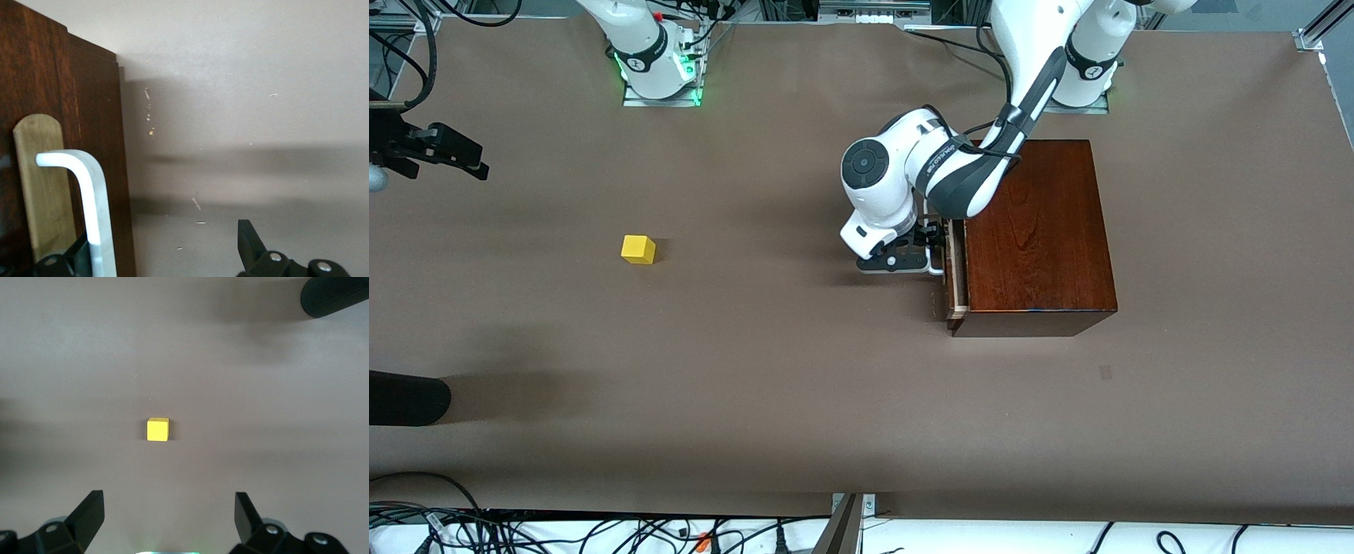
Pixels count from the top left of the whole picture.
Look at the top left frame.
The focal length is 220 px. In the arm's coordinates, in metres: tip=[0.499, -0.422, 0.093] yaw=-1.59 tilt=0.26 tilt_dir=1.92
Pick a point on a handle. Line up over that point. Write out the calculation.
Handle: pixel (93, 202)
Spot straight below the gripper: (198, 178)
Offset right in the image ≈ -0.028 m
Offset up in the image ≈ 0.038 m (measured parallel to the ground, though from here the point appears below the landing spot)
Image right, in the arm's axes = (cos(yaw), sin(yaw)) = (cos(-1.59), sin(-1.59)) = (-0.019, -1.000)
Image up, in the arm's axes = (-sin(yaw), cos(yaw)) = (1.000, -0.019)
Move = offset right × image right + offset up × image up = -0.028 × (-0.019, -1.000) + 0.038 × (1.000, -0.019) = (0.039, 0.027) m
Goal = tip + move = (0.499, -0.422) + (0.039, 0.027) = (0.538, -0.395) m
Length of the move = √(0.039² + 0.027²) = 0.047 m
Lined up before the move (within 0.02 m)? 0.047 ≥ 0.02, so no
